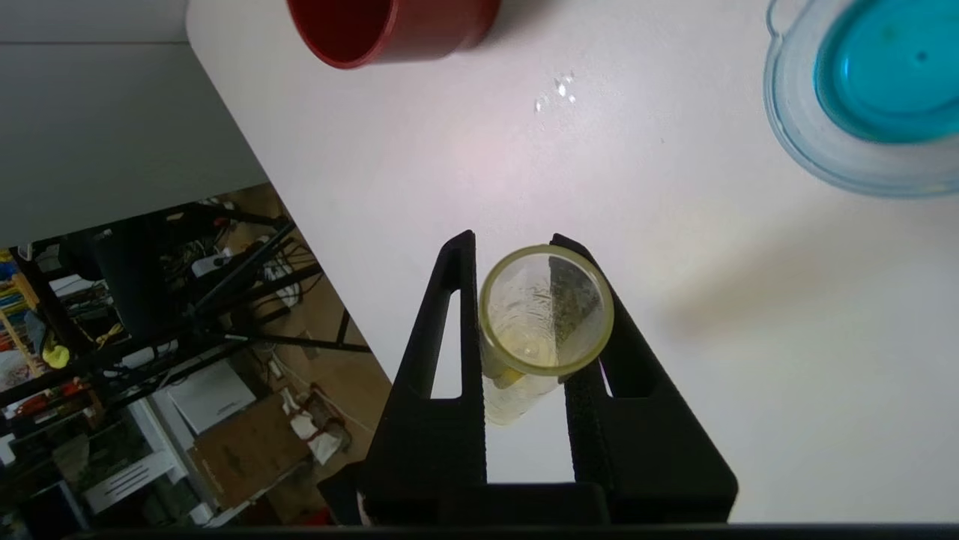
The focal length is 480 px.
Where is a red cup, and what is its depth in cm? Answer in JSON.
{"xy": [357, 32], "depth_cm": 26.5}
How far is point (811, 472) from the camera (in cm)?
25.4
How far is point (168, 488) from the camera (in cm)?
242.9
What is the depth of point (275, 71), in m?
0.420
